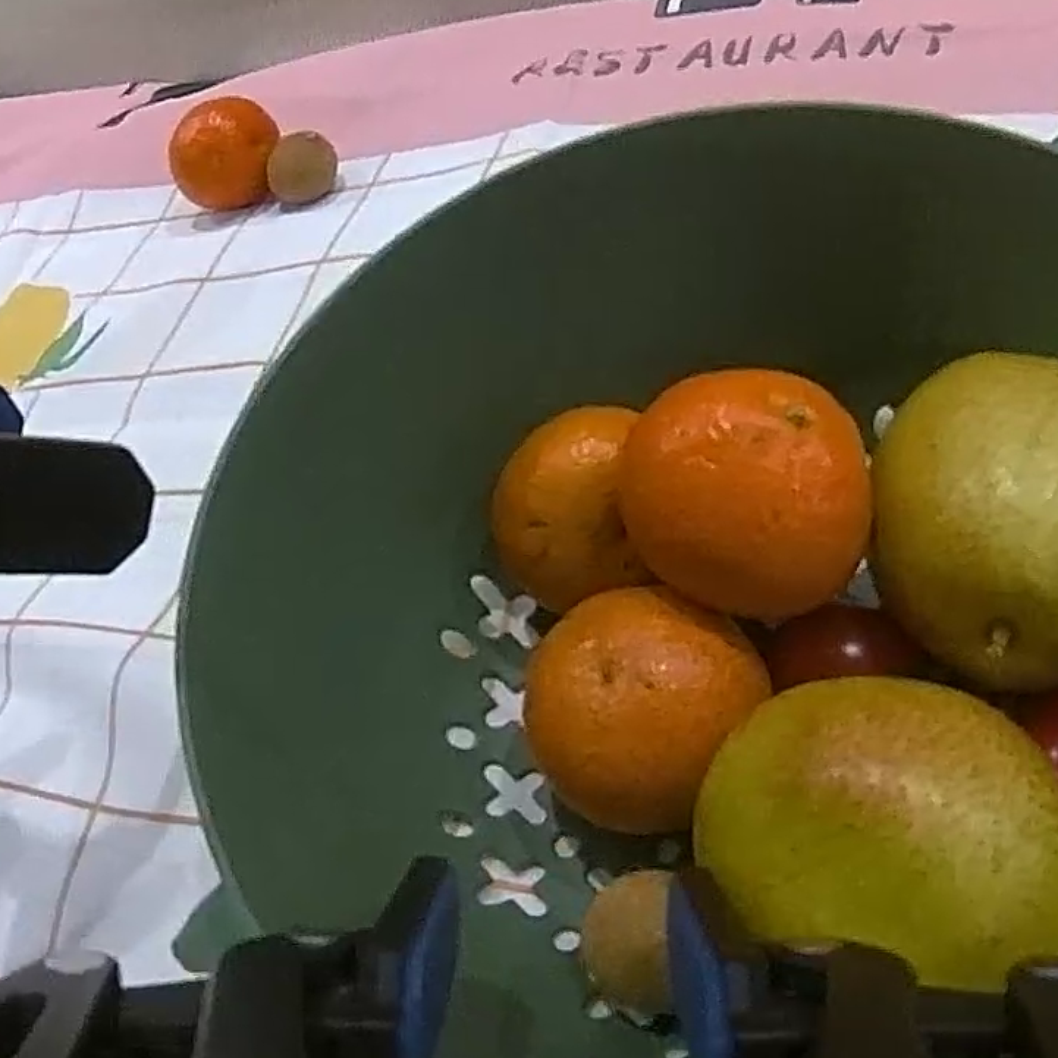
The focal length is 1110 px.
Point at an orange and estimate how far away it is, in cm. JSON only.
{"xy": [643, 680], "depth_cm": 19.6}
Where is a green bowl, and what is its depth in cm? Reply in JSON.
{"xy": [349, 646], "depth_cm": 21.1}
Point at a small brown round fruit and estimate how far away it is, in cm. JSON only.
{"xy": [301, 169], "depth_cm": 36.9}
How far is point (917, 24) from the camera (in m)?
0.353
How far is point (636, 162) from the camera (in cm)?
21.2
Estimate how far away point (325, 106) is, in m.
0.416
